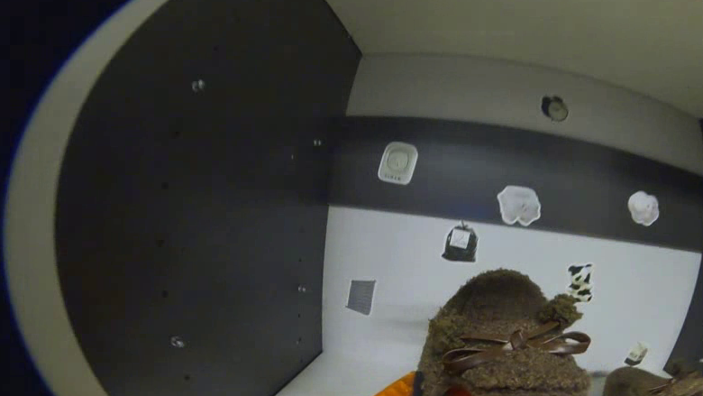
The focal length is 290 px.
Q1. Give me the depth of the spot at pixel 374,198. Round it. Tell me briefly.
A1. Around 12 inches.

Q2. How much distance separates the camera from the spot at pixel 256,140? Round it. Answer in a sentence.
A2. The depth is 8 inches.

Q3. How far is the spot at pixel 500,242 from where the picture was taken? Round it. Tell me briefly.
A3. Close to 10 inches.

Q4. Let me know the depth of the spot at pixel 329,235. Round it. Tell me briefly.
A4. About 13 inches.

